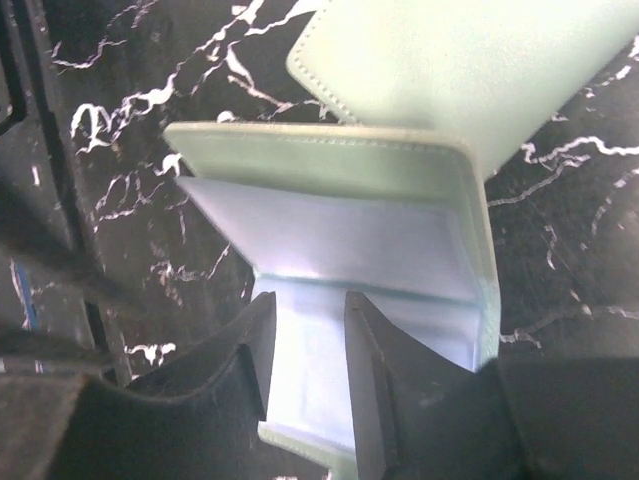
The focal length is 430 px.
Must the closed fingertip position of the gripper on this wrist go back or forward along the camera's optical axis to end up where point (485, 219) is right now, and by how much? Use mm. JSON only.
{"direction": "back", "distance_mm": 35}

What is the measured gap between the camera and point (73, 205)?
0.27 metres

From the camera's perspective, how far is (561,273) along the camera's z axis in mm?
138

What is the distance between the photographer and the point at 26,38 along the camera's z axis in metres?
0.27

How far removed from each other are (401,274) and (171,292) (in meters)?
0.13

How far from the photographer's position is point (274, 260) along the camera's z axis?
0.18 metres

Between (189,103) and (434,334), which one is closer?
(434,334)

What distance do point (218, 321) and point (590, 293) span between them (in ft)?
0.52

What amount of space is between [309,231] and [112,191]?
0.481ft

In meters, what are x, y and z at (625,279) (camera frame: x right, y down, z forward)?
(0.092, 0.012, 0.130)

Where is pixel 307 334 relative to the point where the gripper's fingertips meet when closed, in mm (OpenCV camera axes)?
(-2, 19, 30)

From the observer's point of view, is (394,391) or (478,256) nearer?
(394,391)

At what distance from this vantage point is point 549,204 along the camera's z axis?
0.14m

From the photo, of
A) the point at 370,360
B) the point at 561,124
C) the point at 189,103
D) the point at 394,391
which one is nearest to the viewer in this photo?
the point at 394,391

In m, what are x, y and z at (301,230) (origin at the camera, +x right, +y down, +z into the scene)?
(-0.007, -0.003, 0.154)

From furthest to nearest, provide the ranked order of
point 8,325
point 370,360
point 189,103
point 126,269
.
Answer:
point 126,269 > point 189,103 > point 8,325 > point 370,360

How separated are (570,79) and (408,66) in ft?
0.14

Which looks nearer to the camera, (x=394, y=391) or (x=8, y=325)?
(x=394, y=391)

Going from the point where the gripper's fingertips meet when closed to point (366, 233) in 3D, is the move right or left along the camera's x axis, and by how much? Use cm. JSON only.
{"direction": "right", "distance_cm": 1.9}

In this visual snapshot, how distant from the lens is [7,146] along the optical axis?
294mm

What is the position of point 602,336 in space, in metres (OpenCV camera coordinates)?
(0.088, 0.030, 0.134)

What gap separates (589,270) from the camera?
13.4cm

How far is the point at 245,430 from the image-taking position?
0.08 m

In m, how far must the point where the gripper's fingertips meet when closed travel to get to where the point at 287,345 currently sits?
0.04

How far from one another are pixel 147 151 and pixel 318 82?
127 mm

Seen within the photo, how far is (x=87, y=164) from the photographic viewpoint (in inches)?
9.85

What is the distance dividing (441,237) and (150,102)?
0.17 metres
